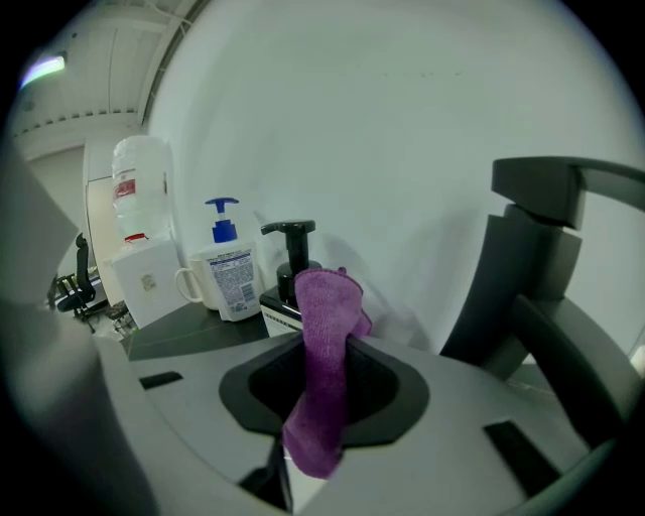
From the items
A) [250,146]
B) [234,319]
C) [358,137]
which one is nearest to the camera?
[358,137]

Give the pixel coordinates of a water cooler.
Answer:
(141, 251)

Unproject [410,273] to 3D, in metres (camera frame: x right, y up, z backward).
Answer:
(0.080, -0.014, -0.130)

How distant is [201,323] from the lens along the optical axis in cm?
19.9

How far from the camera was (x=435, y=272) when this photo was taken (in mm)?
118

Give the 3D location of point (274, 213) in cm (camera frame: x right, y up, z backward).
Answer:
(-6.5, 5.9, -18.7)

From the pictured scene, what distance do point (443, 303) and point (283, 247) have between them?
0.638 ft

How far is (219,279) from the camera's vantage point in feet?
0.57

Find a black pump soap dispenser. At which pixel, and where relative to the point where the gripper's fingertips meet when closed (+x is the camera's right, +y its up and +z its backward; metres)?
(292,257), offset (-0.022, 0.054, -0.030)

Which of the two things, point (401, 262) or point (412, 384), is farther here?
point (401, 262)

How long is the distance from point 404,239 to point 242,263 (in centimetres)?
19.1

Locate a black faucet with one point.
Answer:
[548,251]

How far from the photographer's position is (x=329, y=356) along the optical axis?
80mm

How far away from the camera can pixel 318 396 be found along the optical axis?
73 millimetres

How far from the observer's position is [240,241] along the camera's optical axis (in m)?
0.18

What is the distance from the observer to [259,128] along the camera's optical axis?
15.7cm

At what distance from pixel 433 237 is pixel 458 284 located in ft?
0.17

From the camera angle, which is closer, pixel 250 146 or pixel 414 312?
pixel 414 312

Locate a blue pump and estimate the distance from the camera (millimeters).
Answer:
[224, 232], 171 millimeters

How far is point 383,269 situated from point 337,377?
102 mm

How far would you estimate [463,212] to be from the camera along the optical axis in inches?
3.67

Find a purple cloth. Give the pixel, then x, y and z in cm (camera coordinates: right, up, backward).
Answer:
(325,372), at (0.0, -6.6, -7.7)
